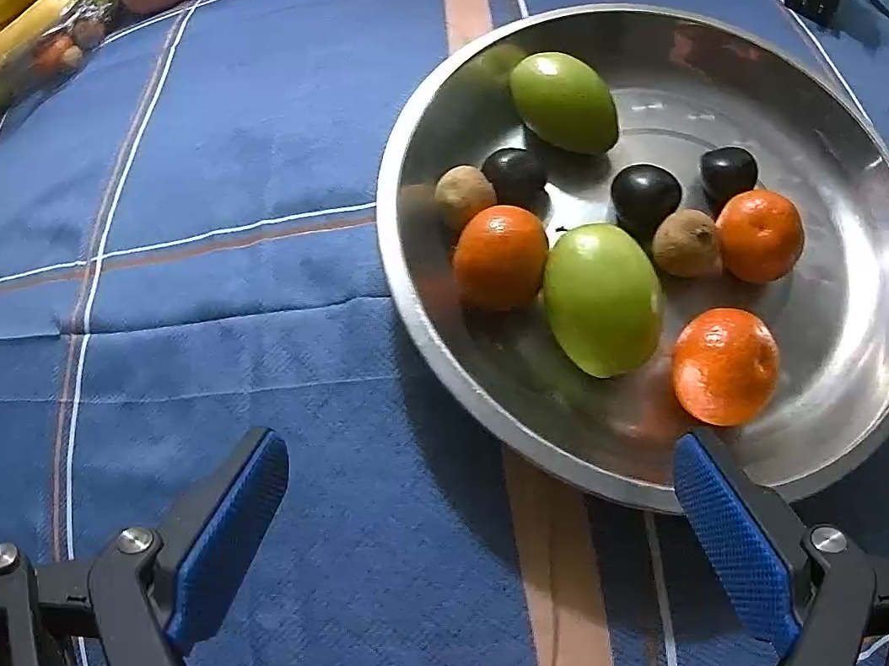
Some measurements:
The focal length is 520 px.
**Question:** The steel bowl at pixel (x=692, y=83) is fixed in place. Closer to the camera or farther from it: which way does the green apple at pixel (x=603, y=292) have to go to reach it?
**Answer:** farther

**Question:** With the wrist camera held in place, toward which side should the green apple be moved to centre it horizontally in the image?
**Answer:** left

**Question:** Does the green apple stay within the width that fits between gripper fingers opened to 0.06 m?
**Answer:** yes

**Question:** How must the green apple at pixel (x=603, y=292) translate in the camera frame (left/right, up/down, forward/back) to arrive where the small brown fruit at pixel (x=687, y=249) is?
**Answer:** right: 0.039 m, then up: 0.016 m, then forward: 0.022 m

